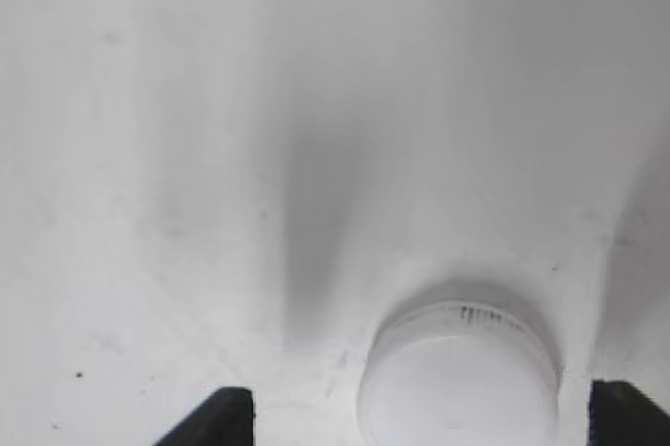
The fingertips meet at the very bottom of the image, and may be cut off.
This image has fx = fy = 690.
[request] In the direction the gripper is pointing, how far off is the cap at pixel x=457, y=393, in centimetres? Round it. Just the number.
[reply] 1
